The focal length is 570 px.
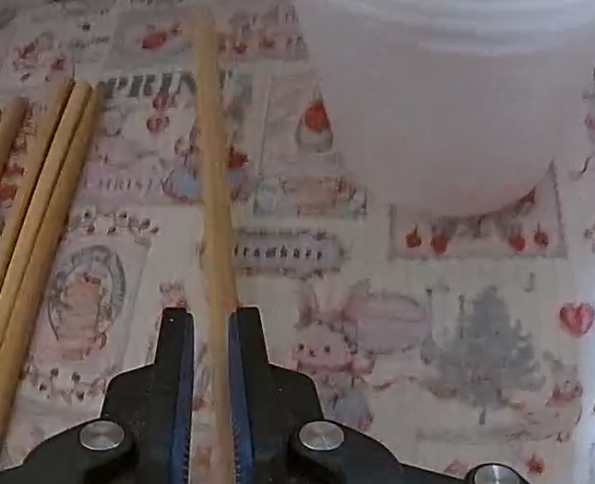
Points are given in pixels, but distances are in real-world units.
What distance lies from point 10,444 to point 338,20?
156 millimetres

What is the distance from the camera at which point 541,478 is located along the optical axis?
0.133 metres

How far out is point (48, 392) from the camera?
0.164 metres

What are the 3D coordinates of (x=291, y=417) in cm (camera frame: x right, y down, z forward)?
(0.0, 2.9, 9.1)

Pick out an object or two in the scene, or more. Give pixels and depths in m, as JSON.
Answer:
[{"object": "translucent white plastic cup", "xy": [451, 36], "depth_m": 0.088}]

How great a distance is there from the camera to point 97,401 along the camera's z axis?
161 mm

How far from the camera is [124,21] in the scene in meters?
0.230

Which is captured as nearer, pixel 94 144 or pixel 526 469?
pixel 526 469

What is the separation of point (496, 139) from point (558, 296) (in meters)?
0.054

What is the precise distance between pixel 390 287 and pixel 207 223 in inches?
2.35

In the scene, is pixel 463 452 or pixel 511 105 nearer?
pixel 511 105

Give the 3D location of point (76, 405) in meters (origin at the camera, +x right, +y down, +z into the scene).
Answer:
(-0.066, 0.052, 0.161)

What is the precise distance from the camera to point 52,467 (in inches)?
2.79

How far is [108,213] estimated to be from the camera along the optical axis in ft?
0.620

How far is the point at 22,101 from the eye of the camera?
220 millimetres

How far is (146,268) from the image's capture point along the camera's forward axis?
7.00 inches

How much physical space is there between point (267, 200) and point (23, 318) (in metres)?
0.090

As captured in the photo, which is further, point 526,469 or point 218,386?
point 218,386
